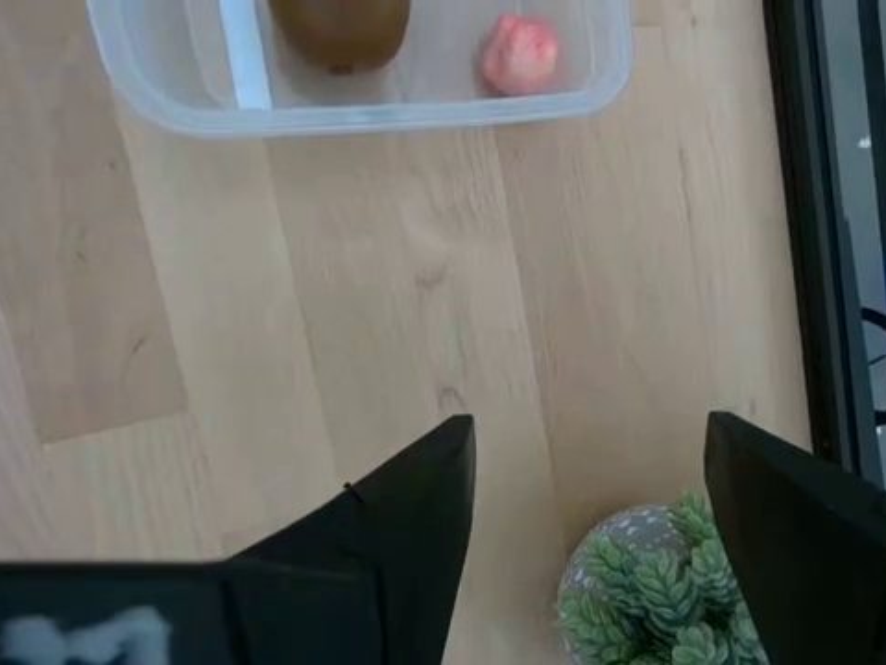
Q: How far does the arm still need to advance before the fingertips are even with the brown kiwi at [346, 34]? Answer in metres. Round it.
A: 0.13 m
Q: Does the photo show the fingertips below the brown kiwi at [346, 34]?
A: yes
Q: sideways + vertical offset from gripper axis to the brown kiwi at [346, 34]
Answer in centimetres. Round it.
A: 7 cm to the left / 8 cm up
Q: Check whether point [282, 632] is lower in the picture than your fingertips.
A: yes
